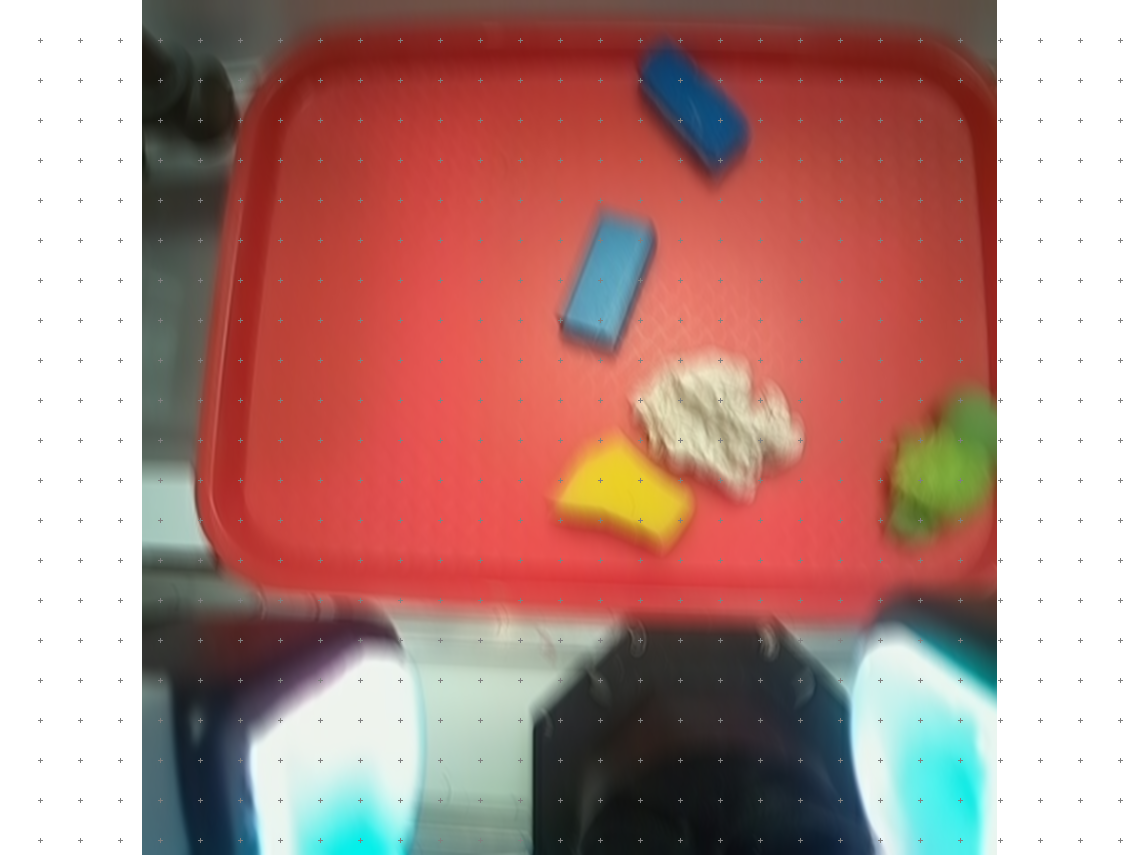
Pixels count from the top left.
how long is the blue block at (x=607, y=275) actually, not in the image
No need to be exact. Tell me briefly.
About 6 cm.
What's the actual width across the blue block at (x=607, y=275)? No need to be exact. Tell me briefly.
3 cm, roughly.
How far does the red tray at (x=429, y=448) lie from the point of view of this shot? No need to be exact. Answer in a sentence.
I'd say 29 cm.
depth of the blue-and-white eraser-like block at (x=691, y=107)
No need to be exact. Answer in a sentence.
The depth is 29 cm.
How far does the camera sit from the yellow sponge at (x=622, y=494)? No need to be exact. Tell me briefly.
Depth: 26 cm.
